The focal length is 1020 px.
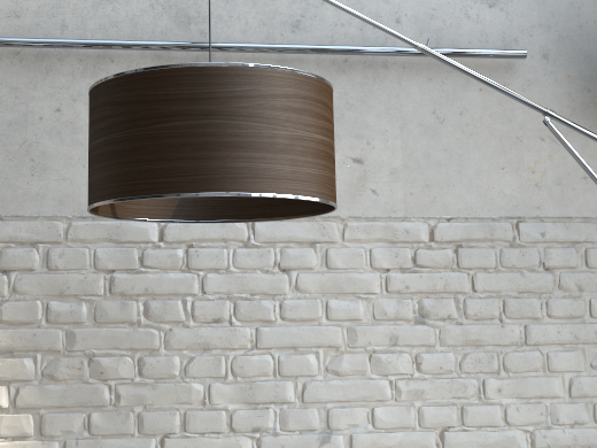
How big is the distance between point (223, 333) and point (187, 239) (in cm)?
29

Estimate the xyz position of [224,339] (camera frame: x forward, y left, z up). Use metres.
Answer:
(2.97, 0.22, -0.33)

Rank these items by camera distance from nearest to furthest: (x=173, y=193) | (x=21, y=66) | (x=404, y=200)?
(x=173, y=193)
(x=21, y=66)
(x=404, y=200)

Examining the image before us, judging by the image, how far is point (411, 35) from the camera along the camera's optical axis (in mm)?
3192

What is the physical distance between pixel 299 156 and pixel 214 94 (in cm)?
22

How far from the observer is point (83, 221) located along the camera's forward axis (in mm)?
2924

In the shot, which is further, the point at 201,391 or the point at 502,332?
the point at 502,332

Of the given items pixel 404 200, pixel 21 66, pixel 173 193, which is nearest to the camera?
pixel 173 193

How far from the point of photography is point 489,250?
3.18 meters

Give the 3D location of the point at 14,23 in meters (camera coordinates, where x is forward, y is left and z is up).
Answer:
(2.93, 0.84, 0.59)

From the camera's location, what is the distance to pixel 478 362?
10.3 feet

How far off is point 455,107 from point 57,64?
1229 mm

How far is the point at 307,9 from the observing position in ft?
10.3

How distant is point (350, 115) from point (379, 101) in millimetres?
103

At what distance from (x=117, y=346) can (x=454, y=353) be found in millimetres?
1001

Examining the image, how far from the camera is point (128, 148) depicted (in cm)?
206

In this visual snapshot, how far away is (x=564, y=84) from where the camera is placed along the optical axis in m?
3.29

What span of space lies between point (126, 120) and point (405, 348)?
1359mm

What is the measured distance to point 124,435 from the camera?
289 centimetres

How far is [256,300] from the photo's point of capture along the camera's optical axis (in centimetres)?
301

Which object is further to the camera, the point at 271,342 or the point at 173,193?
the point at 271,342

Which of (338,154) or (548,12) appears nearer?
(338,154)

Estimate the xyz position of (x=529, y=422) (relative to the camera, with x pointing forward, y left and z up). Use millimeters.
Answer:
(3147, -678, -581)
